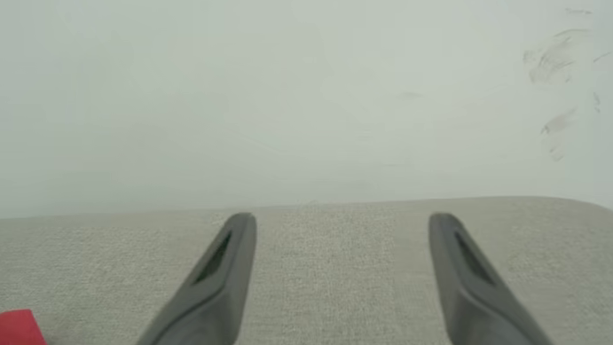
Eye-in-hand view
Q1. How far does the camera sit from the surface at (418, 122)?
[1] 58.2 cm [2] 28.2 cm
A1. [1] 58.2 cm

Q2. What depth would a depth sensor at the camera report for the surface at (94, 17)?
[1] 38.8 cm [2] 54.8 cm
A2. [2] 54.8 cm

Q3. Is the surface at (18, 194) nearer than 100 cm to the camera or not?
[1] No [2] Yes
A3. [2] Yes

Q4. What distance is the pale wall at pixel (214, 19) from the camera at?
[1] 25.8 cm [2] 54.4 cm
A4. [2] 54.4 cm

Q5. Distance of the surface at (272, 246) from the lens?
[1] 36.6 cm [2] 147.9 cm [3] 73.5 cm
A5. [1] 36.6 cm

